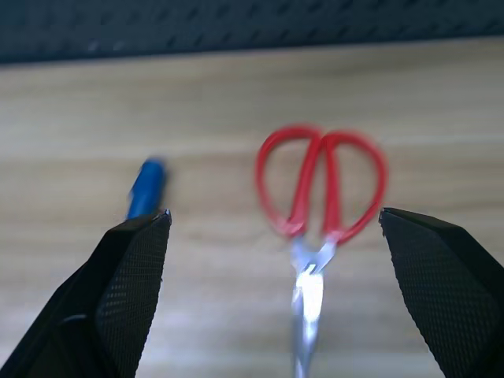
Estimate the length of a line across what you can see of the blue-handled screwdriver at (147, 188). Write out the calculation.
Physical span ~ 2.3 cm
Edge pixels: (132, 185), (163, 192)
Span in the image = sqrt((163 - 132)**2 + (192 - 185)**2) = 32 px
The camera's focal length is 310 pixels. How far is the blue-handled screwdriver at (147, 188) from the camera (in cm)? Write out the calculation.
Distance = focal length * physical span / span in the image = 310 * 2.3 / 32 = 22.3 cm
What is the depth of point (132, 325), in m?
0.070
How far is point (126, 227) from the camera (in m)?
0.079
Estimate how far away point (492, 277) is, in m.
0.061
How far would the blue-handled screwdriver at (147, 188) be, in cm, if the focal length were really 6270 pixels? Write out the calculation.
Distance = focal length * physical span / span in the image = 6270 * 2.3 / 32 = 450.7 cm
